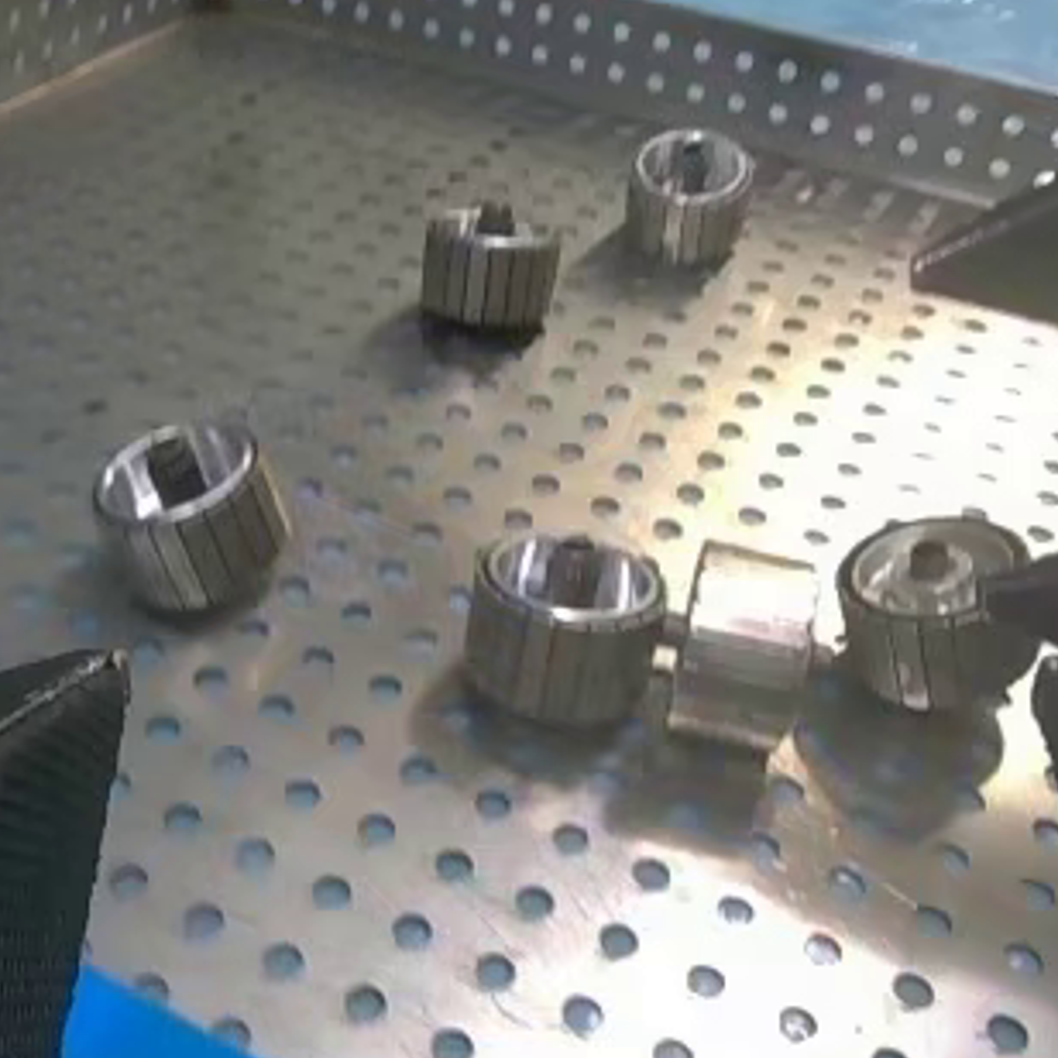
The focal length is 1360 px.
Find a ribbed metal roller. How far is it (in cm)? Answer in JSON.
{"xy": [922, 640], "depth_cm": 23.9}
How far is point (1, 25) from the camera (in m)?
0.434
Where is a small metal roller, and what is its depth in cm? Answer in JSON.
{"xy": [692, 176], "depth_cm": 37.2}
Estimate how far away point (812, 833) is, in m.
0.222
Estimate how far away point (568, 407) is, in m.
0.311
